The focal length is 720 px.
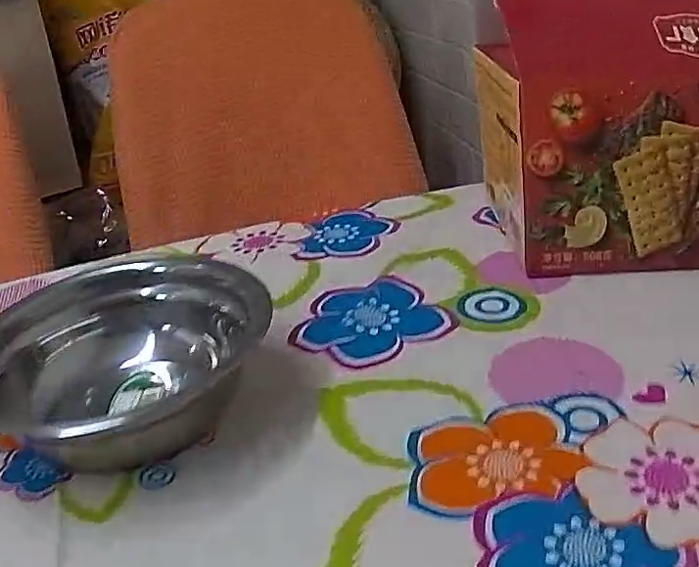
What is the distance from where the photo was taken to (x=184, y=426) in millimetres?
281

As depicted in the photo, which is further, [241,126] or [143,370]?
[241,126]

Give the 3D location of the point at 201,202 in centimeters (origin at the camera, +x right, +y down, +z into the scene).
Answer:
(-17.9, -10.1, 88.7)

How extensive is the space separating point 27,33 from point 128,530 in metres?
1.017

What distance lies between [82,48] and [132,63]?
0.363 meters

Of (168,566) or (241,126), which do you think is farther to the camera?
(241,126)

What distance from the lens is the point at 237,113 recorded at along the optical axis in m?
0.890

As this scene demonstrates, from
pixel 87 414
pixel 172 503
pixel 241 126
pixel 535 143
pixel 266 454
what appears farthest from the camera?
pixel 241 126

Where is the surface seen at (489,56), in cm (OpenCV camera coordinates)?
(8.8, -13.8, 42.5)

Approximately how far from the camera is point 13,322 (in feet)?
1.074

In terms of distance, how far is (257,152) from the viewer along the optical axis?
89.8 cm

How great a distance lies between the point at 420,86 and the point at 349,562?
3.614 feet

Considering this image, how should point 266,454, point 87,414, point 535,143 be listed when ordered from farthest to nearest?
1. point 535,143
2. point 87,414
3. point 266,454

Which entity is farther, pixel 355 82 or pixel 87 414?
pixel 355 82

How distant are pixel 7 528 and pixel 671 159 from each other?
1.217ft

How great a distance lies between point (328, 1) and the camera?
909 millimetres

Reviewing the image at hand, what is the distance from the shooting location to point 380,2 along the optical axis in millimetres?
1327

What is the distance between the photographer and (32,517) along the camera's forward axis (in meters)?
0.263

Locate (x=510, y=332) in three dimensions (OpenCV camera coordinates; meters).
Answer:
(0.080, 0.022, 0.357)

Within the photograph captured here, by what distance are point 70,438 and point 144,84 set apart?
0.699 metres

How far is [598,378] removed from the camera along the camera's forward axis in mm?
316

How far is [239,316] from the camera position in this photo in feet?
1.020

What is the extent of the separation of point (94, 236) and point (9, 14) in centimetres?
39.5
